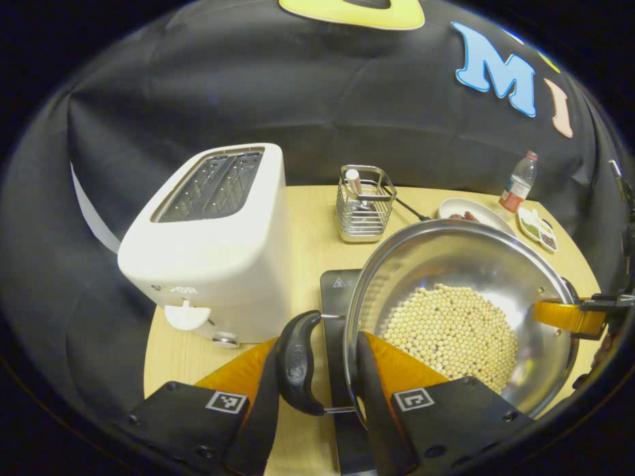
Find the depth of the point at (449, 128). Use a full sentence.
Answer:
The distance between the lens and the point at (449, 128) is 40.0 cm.
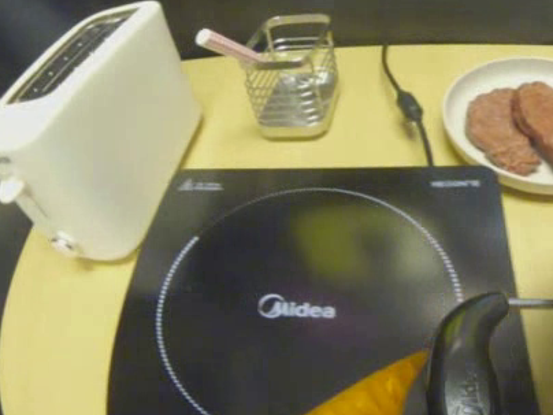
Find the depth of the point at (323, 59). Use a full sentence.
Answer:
The distance between the lens and the point at (323, 59) is 47.5 cm.
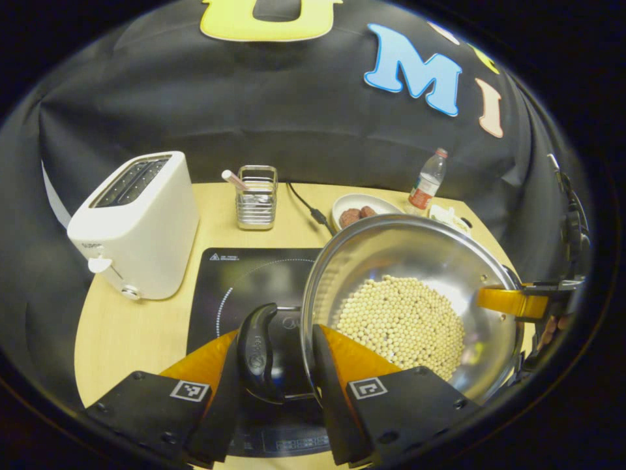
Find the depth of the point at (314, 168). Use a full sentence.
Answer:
The distance between the lens and the point at (314, 168) is 56.2 cm.
